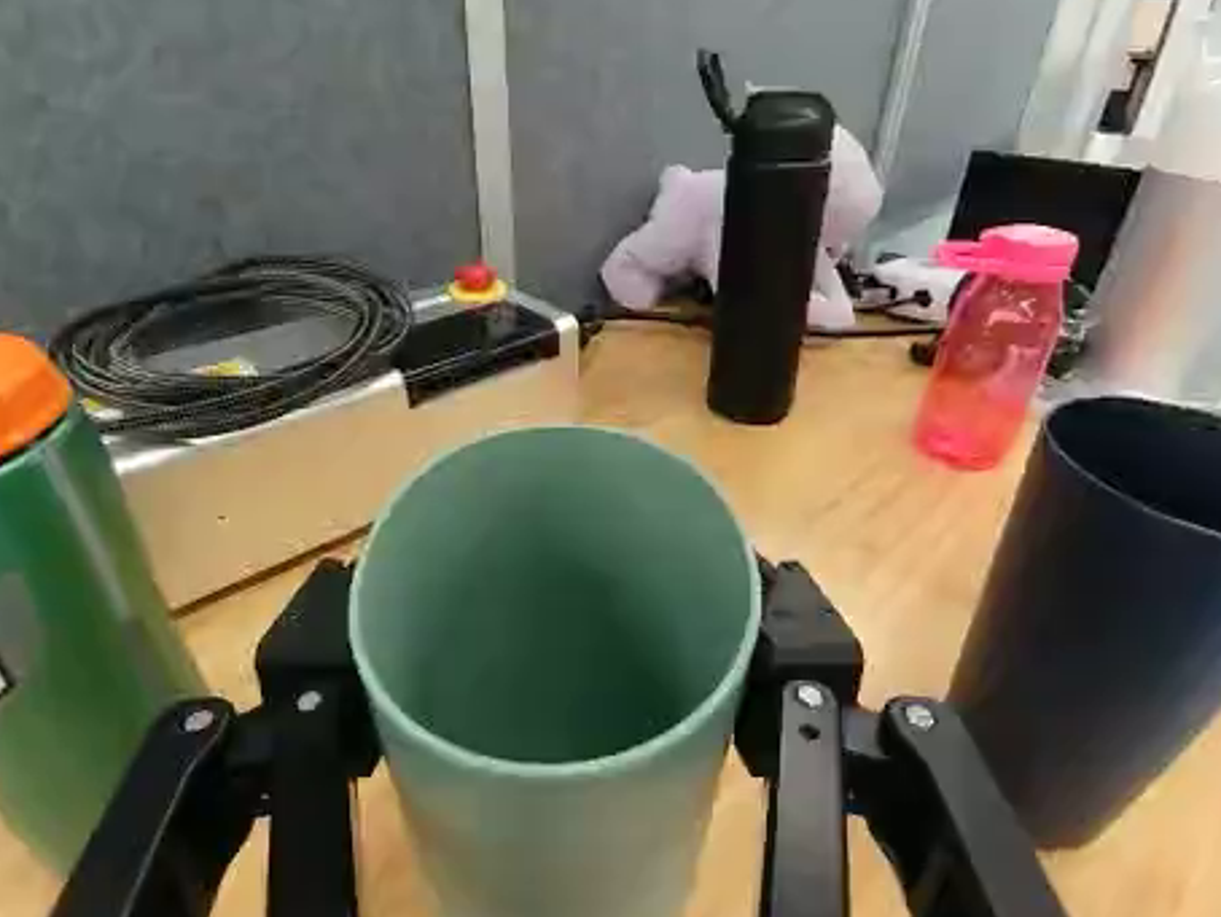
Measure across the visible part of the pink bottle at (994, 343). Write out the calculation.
Real span ≈ 17.6 cm
Edge pixels: (980, 469), (1009, 223)
Span in the image = √((1009 - 980)² + (469 - 223)²) = 248 px
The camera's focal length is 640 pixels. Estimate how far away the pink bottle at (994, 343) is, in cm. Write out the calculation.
Depth = focal length × real span / span in the image = 640 × 17.6 / 248 = 45.4 cm
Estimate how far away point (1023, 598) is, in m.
0.223
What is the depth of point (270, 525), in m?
0.364
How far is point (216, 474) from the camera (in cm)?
33.0
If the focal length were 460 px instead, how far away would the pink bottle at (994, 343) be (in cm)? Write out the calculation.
Depth = focal length × real span / span in the image = 460 × 17.6 / 248 = 32.6 cm
